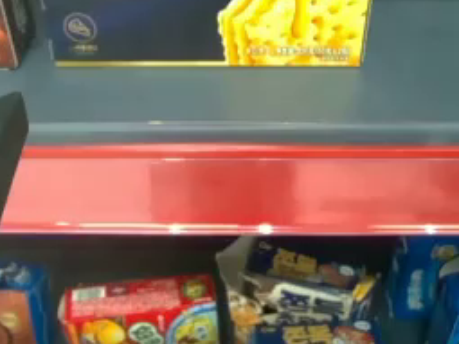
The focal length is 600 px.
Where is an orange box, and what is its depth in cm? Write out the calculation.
Pixel: (134, 323)
Endpoints: (63, 330), (217, 315)
Size in the image = sqrt((217 - 63)^2 + (330 - 315)^2) = 155 px
Physical size ≈ 14.7 cm
Distance = focal length * physical size / size in the image = 600 * 14.7 / 155 = 56.9 cm
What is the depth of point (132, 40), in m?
0.30
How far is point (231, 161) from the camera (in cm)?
25.8
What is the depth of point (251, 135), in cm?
26.5
